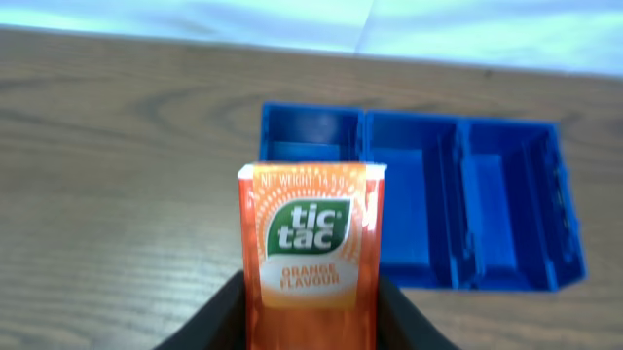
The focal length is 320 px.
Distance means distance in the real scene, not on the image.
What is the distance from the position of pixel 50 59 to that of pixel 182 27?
170mm

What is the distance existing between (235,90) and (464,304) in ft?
1.21

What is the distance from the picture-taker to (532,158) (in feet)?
1.14

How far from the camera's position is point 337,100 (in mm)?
413

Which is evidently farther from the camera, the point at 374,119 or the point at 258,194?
the point at 374,119

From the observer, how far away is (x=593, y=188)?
16.38 inches

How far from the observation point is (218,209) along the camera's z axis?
1.153 ft

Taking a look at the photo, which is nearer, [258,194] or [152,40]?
[258,194]

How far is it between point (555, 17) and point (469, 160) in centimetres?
20.4

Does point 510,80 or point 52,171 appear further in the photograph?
point 510,80

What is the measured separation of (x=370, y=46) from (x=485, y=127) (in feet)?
0.57

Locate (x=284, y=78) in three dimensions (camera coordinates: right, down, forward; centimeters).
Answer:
(-2.6, -12.8, 41.4)

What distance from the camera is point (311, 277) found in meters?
0.07

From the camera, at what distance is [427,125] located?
0.34m

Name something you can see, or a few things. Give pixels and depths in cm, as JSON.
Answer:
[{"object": "orange mint pack", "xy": [311, 247], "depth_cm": 7.3}, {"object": "table", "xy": [116, 194], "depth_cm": 34.4}, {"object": "blue three-bin tray", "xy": [506, 277], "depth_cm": 34.4}]

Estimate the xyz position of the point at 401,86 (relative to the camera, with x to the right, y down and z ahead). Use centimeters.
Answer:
(13.3, -12.3, 43.2)

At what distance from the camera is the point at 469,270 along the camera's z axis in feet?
0.94

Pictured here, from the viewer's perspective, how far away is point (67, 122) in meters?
0.36
